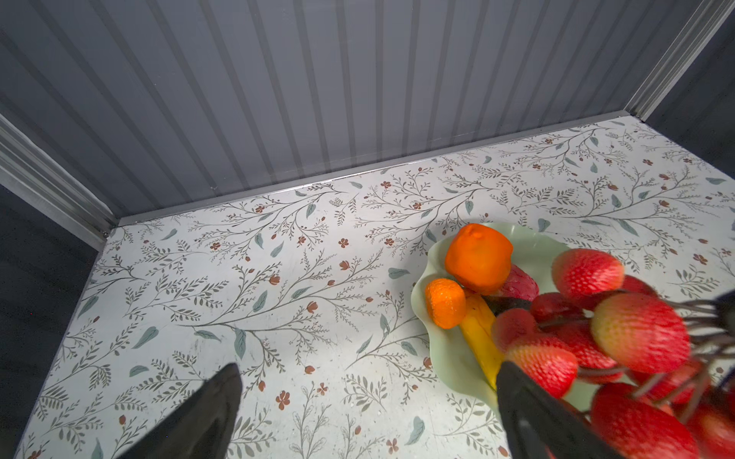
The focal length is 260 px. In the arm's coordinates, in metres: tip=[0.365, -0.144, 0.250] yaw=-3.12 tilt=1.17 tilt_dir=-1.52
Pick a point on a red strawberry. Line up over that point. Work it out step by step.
Red strawberry: at (588, 271)
Going straight down, the gripper lands at: (378, 433)
Offset right in the picture ≈ 0.143 m
Offset up in the picture ≈ 0.066 m
Picture right, in the arm's axes = (cos(yaw), sin(yaw)) = (cos(-3.12), sin(-3.12)) = (-1.000, -0.022)
Picture up, in the arm's axes = (-sin(yaw), cos(yaw)) = (0.022, -1.000)
Move = offset right · picture right + offset up · picture up = 0.143 · (-1.000, -0.022) + 0.066 · (0.022, -1.000) = (-0.142, -0.069) m
Goal = tip + move = (0.365, -0.144) + (-0.142, -0.069) = (0.223, -0.213) m
Distance to move = √((-0.142)² + (-0.069)²) = 0.158 m
Lined up to begin with (within 0.02 m)? 0.158 ≥ 0.02, so no
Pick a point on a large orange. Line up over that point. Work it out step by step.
Large orange: at (481, 251)
Going straight down, the gripper lands at: (378, 433)
Offset right in the picture ≈ 0.120 m
Offset up in the picture ≈ 0.143 m
Picture right, in the arm's axes = (cos(yaw), sin(yaw)) = (cos(-3.12), sin(-3.12)) = (-1.000, -0.022)
Picture up, in the arm's axes = (-sin(yaw), cos(yaw)) = (0.022, -1.000)
Move = offset right · picture right + offset up · picture up = 0.120 · (-1.000, -0.022) + 0.143 · (0.022, -1.000) = (-0.117, -0.146) m
Goal = tip + move = (0.365, -0.144) + (-0.117, -0.146) = (0.248, -0.290) m
Distance to move = √((-0.117)² + (-0.146)²) = 0.187 m
Lined up to begin with (within 0.02 m)? 0.187 ≥ 0.02, so no
